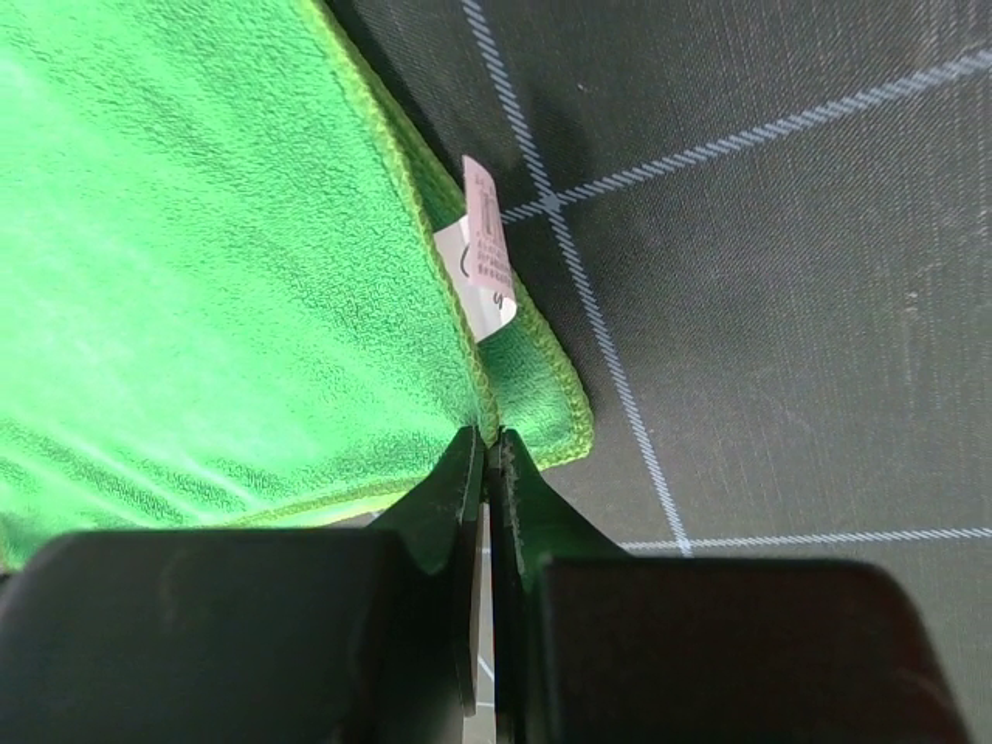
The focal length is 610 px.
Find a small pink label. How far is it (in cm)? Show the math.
Pixel: (487, 270)
Endpoints: (465, 157), (490, 289)
Apparent size = √((490 - 465)² + (289 - 157)²) = 134 px
True size ≈ 2.8 cm
Depth = focal length · true size / apparent size = 610 · 2.8 / 134 = 12.7 cm
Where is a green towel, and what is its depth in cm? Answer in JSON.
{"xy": [239, 347], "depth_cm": 17.8}
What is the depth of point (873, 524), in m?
0.153
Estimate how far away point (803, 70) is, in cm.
10.2
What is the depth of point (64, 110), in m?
0.146
